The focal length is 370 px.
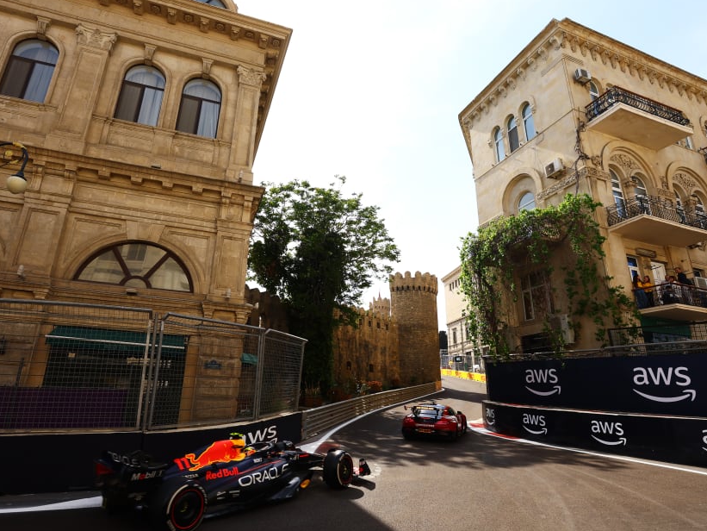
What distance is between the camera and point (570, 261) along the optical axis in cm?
1466

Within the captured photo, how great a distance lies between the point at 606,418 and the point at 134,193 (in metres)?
13.7

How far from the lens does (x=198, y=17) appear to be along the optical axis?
12255mm

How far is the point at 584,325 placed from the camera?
13949 mm

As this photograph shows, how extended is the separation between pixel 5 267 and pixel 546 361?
14832mm

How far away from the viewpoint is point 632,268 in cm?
1527

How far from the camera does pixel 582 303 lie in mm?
13835

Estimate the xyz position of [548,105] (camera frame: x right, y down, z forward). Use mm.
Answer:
(8687, -7198, 17421)

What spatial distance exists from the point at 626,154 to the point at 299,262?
15837mm

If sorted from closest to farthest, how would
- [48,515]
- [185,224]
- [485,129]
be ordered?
1. [48,515]
2. [185,224]
3. [485,129]

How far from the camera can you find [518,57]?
63.3 feet

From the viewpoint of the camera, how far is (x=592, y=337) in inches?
537

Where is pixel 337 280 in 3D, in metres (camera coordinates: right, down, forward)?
(-0.91, 0.81, 19.73)

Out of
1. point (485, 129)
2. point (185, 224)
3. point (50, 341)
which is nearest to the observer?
point (50, 341)

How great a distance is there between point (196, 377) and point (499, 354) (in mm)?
11723

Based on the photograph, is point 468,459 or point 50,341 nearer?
point 50,341

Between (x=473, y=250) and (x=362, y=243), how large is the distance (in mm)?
7744

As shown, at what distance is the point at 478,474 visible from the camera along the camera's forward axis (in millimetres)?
6994

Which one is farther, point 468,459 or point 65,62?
point 65,62

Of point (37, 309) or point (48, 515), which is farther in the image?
point (37, 309)

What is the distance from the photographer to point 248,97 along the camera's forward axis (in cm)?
1236

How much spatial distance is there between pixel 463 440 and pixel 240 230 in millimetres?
9061

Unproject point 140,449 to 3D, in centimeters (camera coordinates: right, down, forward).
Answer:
(-297, 256, 495)
